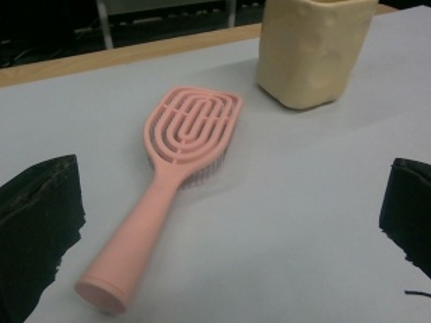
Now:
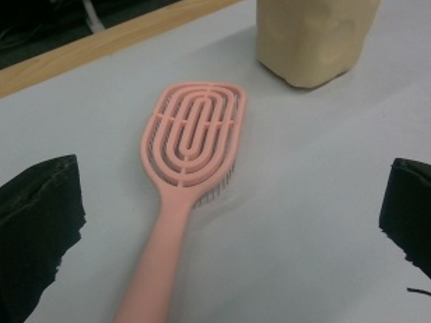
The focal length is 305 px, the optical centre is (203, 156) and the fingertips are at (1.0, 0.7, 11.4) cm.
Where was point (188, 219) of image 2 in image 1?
[177, 194]
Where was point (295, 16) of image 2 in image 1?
[292, 41]
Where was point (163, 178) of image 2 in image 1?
[160, 155]
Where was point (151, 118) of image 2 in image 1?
[156, 108]
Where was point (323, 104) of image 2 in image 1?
[312, 123]
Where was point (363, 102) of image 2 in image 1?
[346, 126]
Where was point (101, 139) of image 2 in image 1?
[107, 127]
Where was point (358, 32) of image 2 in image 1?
[344, 65]
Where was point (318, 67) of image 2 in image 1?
[308, 90]
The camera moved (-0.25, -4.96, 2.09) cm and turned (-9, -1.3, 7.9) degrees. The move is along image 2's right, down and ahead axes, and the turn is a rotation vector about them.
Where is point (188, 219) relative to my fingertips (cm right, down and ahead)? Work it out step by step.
Match in image 1: (177, 194)
Lens distortion: small
With the camera's turn undone = (177, 194) rotated by (9, 1.3, -7.9) degrees = (186, 149)
Parallax in y = 149 − 219 = -70 px
Pixels from centre = 149 − 156 = -7 px
Depth = (focal length × move down − pixels from centre × move ahead) / parallax = (305 × (-4.96) − (-7) × 2.09) / (-70) = (-1512.8 − (-14.63)) / (-70) = -1498.17 / (-70) = 21.4 cm
Right of the camera = (x − centre x) × depth / focal length = (188 − 203) × 21.4 / 305 = -1.1 cm
Down from the camera = (y − centre y) × depth / focal length = (219 − 156) × 21.4 / 305 = 4.4 cm
Offset = (right, down, depth) − fingertips = (-1.1, 4.4, 21.4) − (1.0, 0.7, 11.4) = (-2.1, 3.7, 10.0) cm
Would closing now pinch that exact spot? no
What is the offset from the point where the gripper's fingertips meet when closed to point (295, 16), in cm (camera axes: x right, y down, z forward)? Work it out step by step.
Match in image 1: (292, 41)
Lens distortion: small
With the camera's turn undone = (292, 41) rotated by (9, 1.3, -7.9) degrees = (285, -32)
Parallax in y = -32 − 16 = -48 px
Pixels from centre = -32 − 156 = -188 px
Depth = (focal length × move down − pixels from centre × move ahead) / parallax = (305 × (-4.96) − (-188) × 2.09) / (-48) = (-1512.8 − (-392.92)) / (-48) = -1119.88 / (-48) = 23.3 cm
Right of the camera ≈ 7.2 cm
Down from the camera ≈ -10.9 cm
Offset = (right, down, depth) − fingertips = (7.2, -10.9, 23.3) − (1.0, 0.7, 11.4) = (6.2, -11.6, 11.9) cm
Would closing now pinch that exact spot? no
